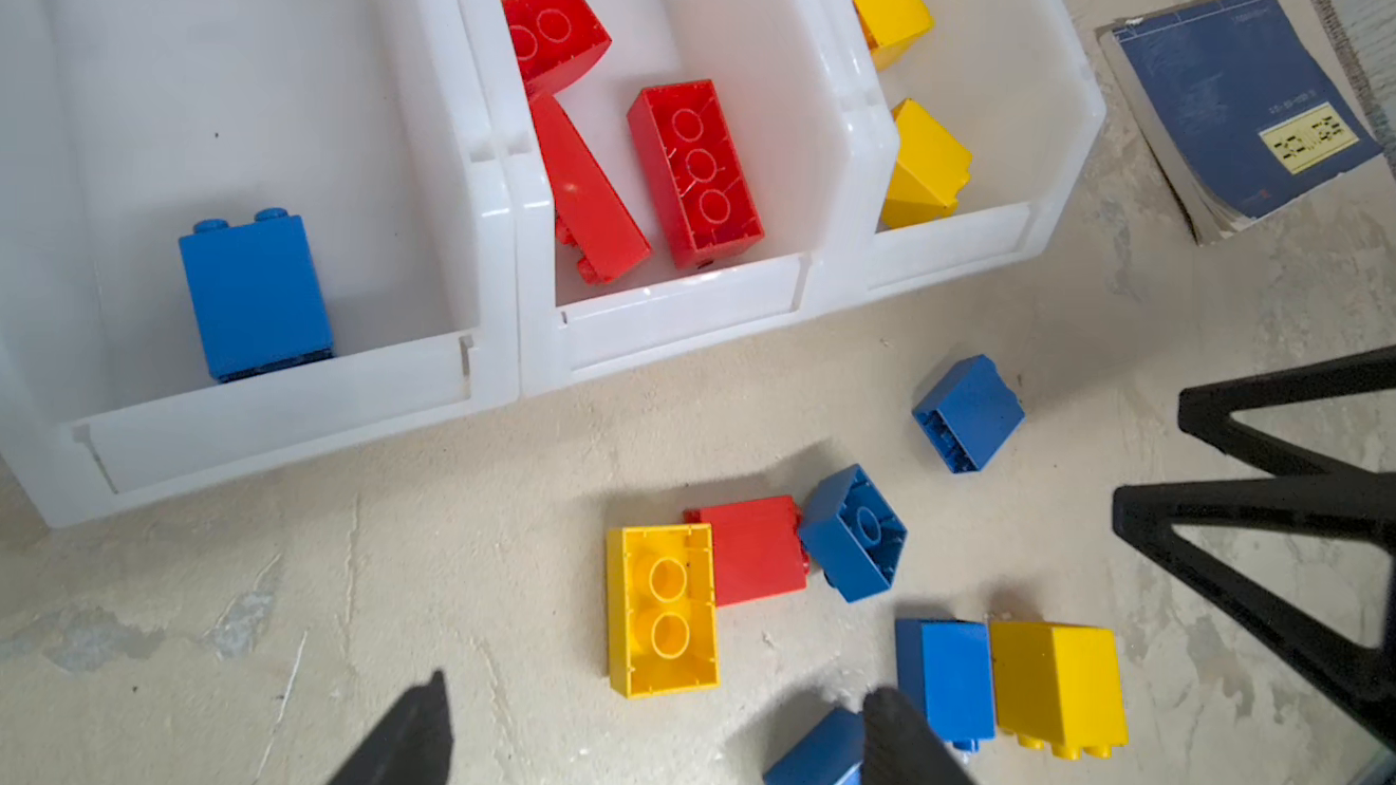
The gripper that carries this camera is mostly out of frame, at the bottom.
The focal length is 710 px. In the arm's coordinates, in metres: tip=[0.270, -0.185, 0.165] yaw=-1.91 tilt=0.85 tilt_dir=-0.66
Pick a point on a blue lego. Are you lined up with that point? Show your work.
Blue lego: at (260, 307)
Spot straight below the gripper: (491, 645)
Gap right in the picture ≈ -0.075 m
Gap up in the picture ≈ 0.086 m
Picture right, in the arm's axes = (cos(yaw), sin(yaw)) = (cos(-1.91), sin(-1.91)) = (-0.333, -0.943)
Picture up, in the arm's axes = (-sin(yaw), cos(yaw)) = (0.943, -0.333)
Move = gap right × picture right + gap up × picture up = -0.075 × (-0.333, -0.943) + 0.086 × (0.943, -0.333) = (0.106, 0.042) m
Target = tip + move = (0.270, -0.185) + (0.106, 0.042) = (0.376, -0.143) m
Length of the move = √(0.106² + 0.042²) = 0.114 m
Lined up (within 0.02 m)? 0.114 ≥ 0.02, so no
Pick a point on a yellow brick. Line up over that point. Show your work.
Yellow brick: at (1056, 665)
Spot straight below the gripper: (491, 645)
Gap right in the picture ≈ 0.206 m
Gap up in the picture ≈ -0.011 m
Picture right, in the arm's axes = (cos(yaw), sin(yaw)) = (cos(-1.91), sin(-1.91)) = (-0.333, -0.943)
Picture up, in the arm's axes = (-sin(yaw), cos(yaw)) = (0.943, -0.333)
Move = gap right × picture right + gap up × picture up = 0.206 × (-0.333, -0.943) + (-0.011) × (0.943, -0.333) = (-0.079, -0.191) m
Target = tip + move = (0.270, -0.185) + (-0.079, -0.191) = (0.191, -0.376) m
Length of the move = √((-0.079)² + (-0.191)²) = 0.207 m
Lined up to begin with (within 0.02 m)? 0.207 ≥ 0.02, so no
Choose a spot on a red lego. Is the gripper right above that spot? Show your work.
Red lego: at (689, 163)
Spot straight below the gripper: (491, 645)
Gap right in the picture ≈ 0.061 m
Gap up in the picture ≈ 0.163 m
Picture right, in the arm's axes = (cos(yaw), sin(yaw)) = (cos(-1.91), sin(-1.91)) = (-0.333, -0.943)
Picture up, in the arm's axes = (-sin(yaw), cos(yaw)) = (0.943, -0.333)
Move = gap right × picture right + gap up × picture up = 0.061 × (-0.333, -0.943) + 0.163 × (0.943, -0.333) = (0.133, -0.112) m
Target = tip + move = (0.270, -0.185) + (0.133, -0.112) = (0.403, -0.297) m
Length of the move = √(0.133² + (-0.112)²) = 0.174 m
Lined up (within 0.02 m)? 0.174 ≥ 0.02, so no
